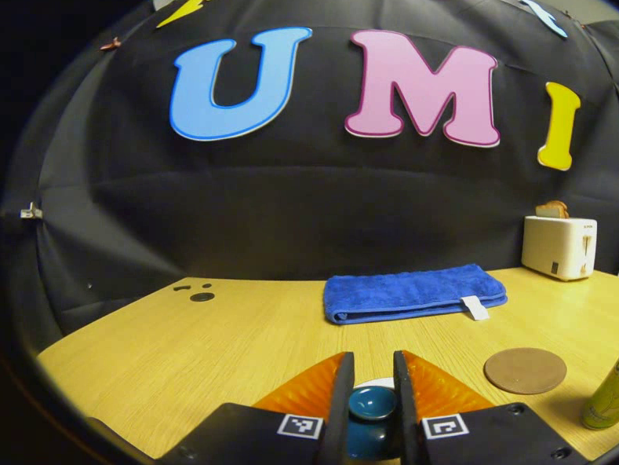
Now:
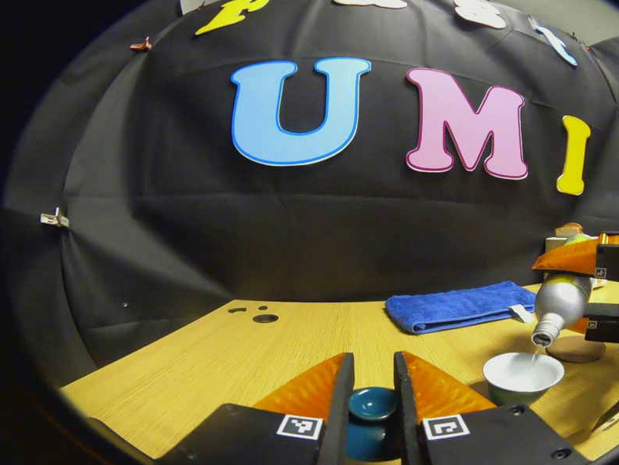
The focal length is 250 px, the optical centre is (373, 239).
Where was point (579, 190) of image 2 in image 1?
[565, 165]
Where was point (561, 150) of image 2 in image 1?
[543, 119]
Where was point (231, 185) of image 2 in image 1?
[172, 165]
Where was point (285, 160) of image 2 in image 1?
[215, 134]
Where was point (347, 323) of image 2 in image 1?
[276, 305]
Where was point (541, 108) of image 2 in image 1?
[520, 72]
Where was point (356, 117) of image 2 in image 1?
[289, 84]
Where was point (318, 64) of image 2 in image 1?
[257, 37]
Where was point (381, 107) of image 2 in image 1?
[320, 72]
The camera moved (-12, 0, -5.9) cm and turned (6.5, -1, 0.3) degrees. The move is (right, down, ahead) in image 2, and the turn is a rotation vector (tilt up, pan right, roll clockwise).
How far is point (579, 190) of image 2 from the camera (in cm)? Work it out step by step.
In image 1: (565, 165)
Lens distortion: too large to triangulate
Depth ≈ 62.4 cm
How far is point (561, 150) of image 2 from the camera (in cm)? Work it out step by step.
In image 1: (543, 119)
Lens distortion: too large to triangulate
Depth ≈ 57.8 cm
